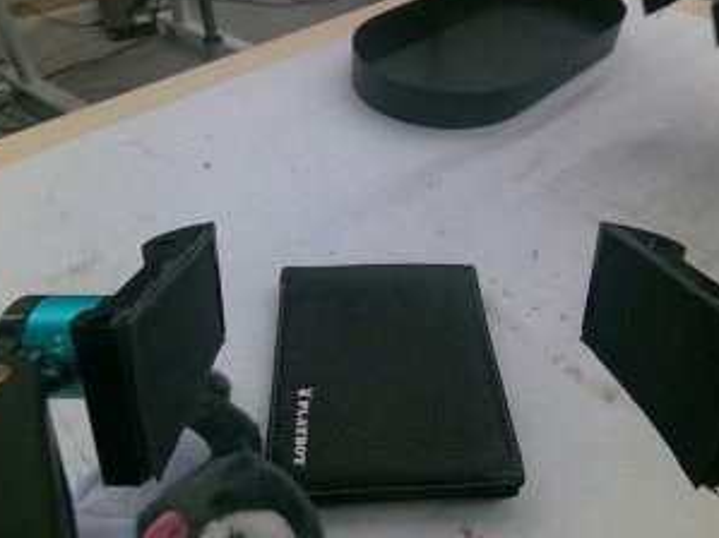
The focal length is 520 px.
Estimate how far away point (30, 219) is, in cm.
30.7
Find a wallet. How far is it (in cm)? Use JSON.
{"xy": [393, 375], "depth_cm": 21.9}
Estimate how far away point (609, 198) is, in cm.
33.0
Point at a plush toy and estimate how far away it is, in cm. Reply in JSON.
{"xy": [234, 503], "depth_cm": 14.4}
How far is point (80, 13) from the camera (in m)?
2.068
